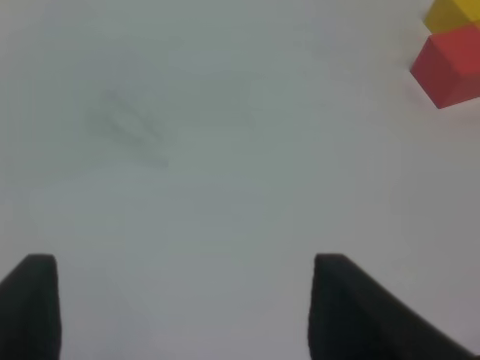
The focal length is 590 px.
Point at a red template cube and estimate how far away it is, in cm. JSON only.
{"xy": [446, 67], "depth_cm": 41.8}
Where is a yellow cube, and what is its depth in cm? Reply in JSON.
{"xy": [455, 9], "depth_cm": 45.2}
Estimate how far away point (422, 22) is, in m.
0.49
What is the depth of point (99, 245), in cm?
36.8
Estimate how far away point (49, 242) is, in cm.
36.8
